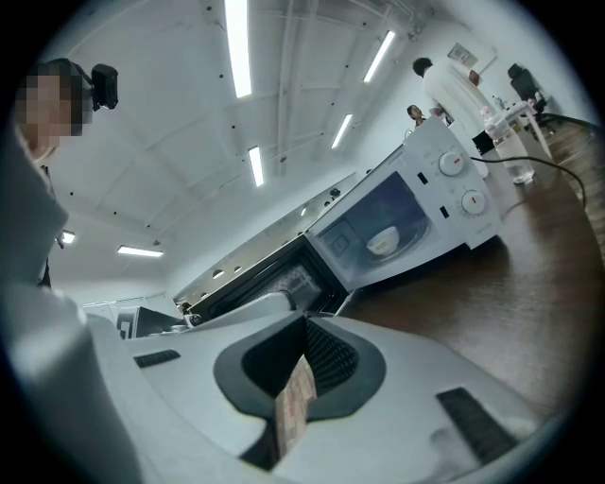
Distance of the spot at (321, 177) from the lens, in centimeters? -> 477.9 centimeters.
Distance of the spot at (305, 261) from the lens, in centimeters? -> 40.4 centimeters.
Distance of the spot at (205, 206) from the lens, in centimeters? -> 336.5 centimeters.
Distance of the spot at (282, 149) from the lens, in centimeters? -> 344.3 centimeters.
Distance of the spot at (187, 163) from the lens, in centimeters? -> 225.5 centimeters.
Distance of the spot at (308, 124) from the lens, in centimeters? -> 305.7 centimeters.
